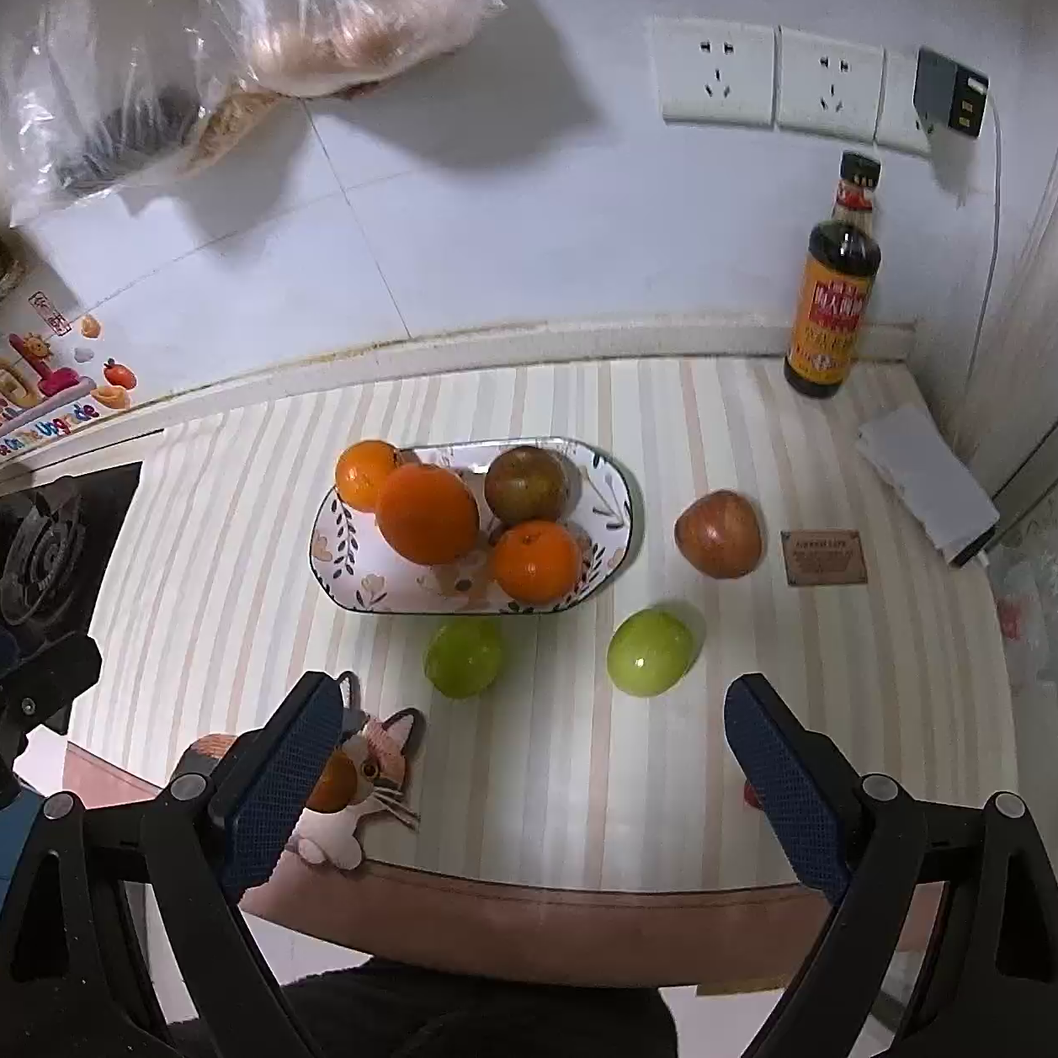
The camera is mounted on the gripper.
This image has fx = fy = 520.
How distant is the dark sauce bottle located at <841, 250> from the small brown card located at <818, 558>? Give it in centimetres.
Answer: 24.7 centimetres
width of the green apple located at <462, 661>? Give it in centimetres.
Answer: 5.4 centimetres
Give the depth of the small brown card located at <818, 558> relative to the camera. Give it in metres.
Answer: 0.369 metres
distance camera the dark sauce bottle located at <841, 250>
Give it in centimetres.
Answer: 30.3 centimetres
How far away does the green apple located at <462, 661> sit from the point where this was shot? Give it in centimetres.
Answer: 33.9 centimetres
